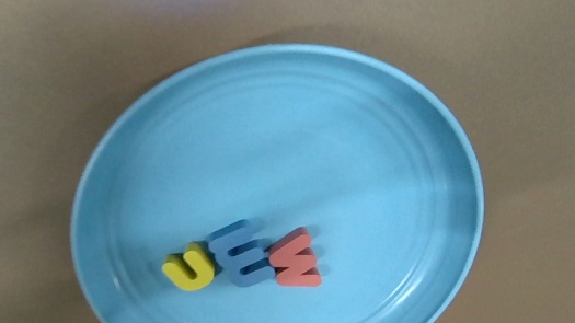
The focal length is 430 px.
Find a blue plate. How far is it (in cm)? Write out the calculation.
Pixel: (283, 137)
Edge pixels: (85, 292), (469, 143)
Size in pixels = √((469 - 85)² + (292 - 143)²) = 412 px
Real size ≈ 19.0 cm
Distance from the camera = focal length · real size / size in pixels = 430 · 19.0 / 412 = 19.8 cm
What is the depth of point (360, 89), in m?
0.184
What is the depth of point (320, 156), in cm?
20.5
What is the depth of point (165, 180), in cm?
20.6
